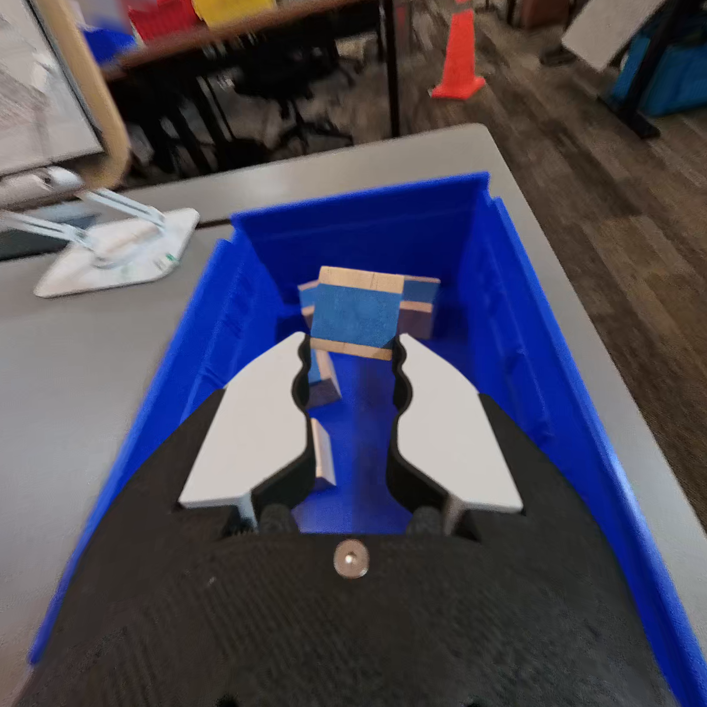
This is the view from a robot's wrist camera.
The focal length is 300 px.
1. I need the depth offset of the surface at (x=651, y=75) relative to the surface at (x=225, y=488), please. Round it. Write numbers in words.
one hundred forty-one centimetres
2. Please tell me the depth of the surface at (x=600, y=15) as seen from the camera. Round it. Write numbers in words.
one hundred fifty-four centimetres
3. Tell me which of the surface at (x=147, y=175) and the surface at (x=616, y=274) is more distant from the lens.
the surface at (x=147, y=175)
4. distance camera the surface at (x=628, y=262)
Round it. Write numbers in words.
one hundred twelve centimetres
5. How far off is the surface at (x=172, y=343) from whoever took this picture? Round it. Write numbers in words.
eighteen centimetres
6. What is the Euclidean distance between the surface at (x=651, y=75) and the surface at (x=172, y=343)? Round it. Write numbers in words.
two hundred forty-eight centimetres
